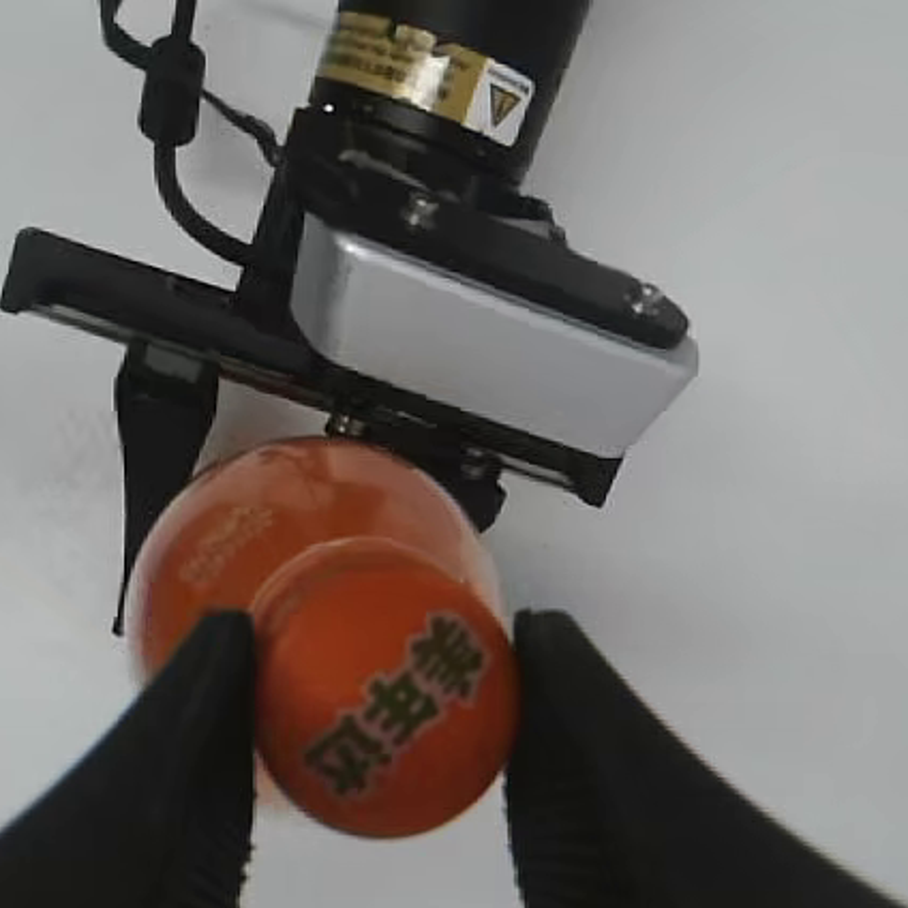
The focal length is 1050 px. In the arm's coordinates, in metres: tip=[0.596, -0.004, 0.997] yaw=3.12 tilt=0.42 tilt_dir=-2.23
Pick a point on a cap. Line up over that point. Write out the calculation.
Cap: pixel (386, 718)
Going straight down, the gripper lands at: (386, 698)
Gap right in the picture ≈ -0.004 m
Gap up in the picture ≈ 0.002 m
Picture right, in the arm's axes = (cos(yaw), sin(yaw)) = (cos(3.12), sin(3.12)) = (-1.000, 0.022)
Picture up, in the arm's axes = (-sin(yaw), cos(yaw)) = (-0.022, -1.000)
Move = gap right * picture right + gap up * picture up = -0.004 * (-1.000, 0.022) + 0.002 * (-0.022, -1.000) = (0.004, -0.002) m
New position = tip + move = (0.596, -0.004) + (0.004, -0.002) = (0.600, -0.006) m
Length of the move = sqrt(0.004^2 + (-0.002)^2) = 0.004 m
Already lined up (within 0.02 m)? 0.004 < 0.02, so yes
